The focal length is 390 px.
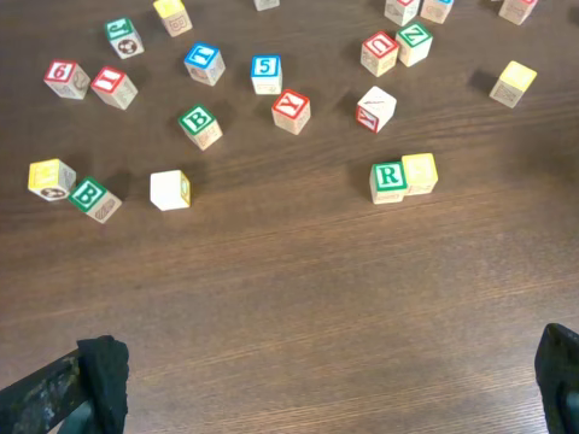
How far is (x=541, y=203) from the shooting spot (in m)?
0.378

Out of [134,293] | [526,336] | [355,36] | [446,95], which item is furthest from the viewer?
[355,36]

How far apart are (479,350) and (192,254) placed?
0.937 ft

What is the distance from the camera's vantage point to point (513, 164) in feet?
1.294

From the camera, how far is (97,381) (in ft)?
0.278

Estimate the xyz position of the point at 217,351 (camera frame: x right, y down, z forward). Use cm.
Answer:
(-6.5, 12.3, 36.4)

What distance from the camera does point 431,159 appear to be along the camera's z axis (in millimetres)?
374

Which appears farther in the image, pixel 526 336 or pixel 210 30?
pixel 210 30

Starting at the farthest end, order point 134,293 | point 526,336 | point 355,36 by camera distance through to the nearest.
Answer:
point 355,36 > point 134,293 > point 526,336

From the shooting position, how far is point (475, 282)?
35.9 cm

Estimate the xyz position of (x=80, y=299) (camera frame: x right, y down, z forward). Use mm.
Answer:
(-202, 80, 395)

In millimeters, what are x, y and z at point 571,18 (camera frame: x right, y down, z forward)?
(347, -245, 452)

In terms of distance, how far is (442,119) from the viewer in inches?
16.59

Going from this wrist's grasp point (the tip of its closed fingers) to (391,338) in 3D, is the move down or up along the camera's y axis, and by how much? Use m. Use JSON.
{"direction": "down", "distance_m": 0.077}

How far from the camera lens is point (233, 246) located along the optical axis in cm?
39.7

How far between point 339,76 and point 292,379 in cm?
33.2

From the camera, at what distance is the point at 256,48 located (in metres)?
0.481

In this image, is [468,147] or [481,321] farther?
[468,147]

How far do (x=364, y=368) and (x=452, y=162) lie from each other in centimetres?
22.8

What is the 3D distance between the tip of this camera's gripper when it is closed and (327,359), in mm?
274

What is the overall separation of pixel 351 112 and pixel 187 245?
228mm

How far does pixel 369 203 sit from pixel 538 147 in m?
0.194

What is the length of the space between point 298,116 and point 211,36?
0.597 ft

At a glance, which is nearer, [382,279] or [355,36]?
[382,279]

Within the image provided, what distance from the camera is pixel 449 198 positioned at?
0.390m

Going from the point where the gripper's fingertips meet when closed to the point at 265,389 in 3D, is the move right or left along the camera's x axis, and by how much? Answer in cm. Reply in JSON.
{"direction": "left", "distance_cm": 2.7}

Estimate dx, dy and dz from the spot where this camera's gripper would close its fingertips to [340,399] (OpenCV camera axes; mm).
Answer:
(38, 126, 244)
